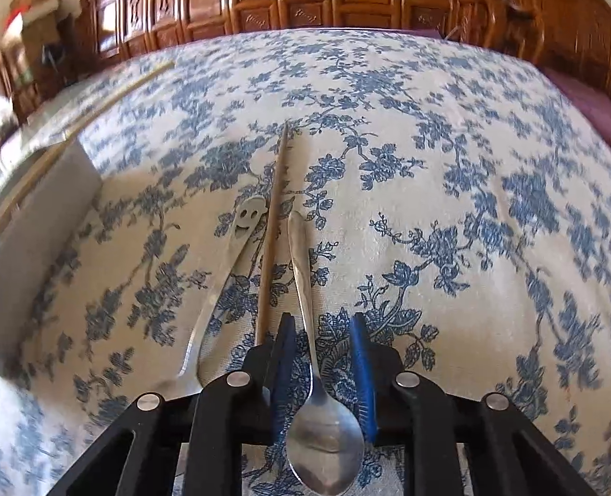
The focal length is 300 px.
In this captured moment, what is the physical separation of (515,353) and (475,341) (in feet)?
0.08

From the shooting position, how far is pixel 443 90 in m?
0.27

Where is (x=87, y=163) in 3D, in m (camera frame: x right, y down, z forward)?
(-0.191, -0.074, 0.199)

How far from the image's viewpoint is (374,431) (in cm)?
6.3

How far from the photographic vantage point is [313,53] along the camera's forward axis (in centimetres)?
37.0

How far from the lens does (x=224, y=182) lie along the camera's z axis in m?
0.20

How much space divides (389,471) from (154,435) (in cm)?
9.0

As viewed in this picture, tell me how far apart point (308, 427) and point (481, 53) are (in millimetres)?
615

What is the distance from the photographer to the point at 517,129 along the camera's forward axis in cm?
22.3

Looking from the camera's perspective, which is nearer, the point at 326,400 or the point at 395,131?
the point at 326,400

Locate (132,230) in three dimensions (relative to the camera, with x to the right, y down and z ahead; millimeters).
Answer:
(-122, -12, 183)

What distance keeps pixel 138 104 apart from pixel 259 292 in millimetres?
368

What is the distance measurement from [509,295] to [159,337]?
0.18 m

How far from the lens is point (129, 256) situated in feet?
0.56

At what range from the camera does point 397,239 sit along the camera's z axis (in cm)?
15.7

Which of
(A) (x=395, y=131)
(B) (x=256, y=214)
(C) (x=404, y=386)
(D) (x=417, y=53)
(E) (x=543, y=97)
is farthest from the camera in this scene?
(D) (x=417, y=53)

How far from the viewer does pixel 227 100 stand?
11.15 inches

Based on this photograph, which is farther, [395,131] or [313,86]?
[313,86]

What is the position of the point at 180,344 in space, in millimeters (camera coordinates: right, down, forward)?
(-63, 47, 132)

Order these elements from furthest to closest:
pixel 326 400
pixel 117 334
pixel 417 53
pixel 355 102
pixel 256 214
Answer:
pixel 417 53 > pixel 355 102 > pixel 256 214 > pixel 117 334 > pixel 326 400

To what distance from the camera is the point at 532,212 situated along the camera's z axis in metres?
0.16

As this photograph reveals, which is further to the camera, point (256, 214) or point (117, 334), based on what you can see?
point (256, 214)

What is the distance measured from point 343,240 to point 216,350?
8.7cm
